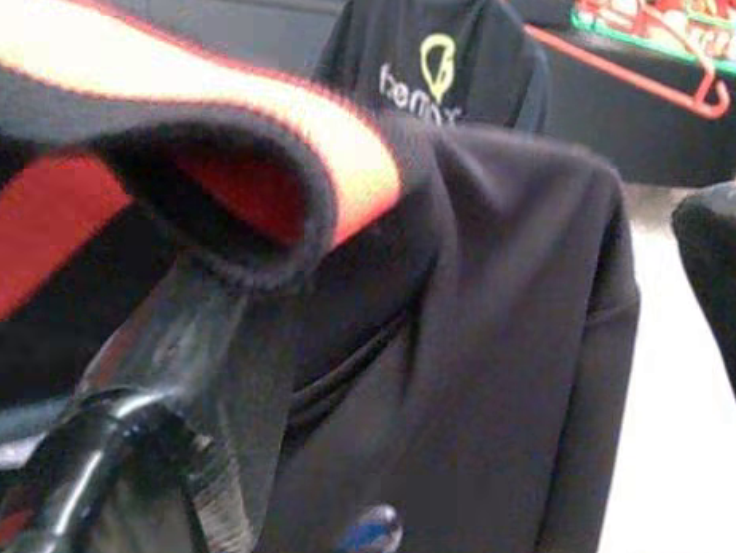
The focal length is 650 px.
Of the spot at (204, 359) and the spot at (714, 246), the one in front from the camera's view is the spot at (204, 359).
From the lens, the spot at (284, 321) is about 7.7cm away.
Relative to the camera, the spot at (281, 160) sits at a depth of 6.3cm.
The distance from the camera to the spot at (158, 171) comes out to 6.7cm.
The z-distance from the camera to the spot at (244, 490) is 7.2cm.
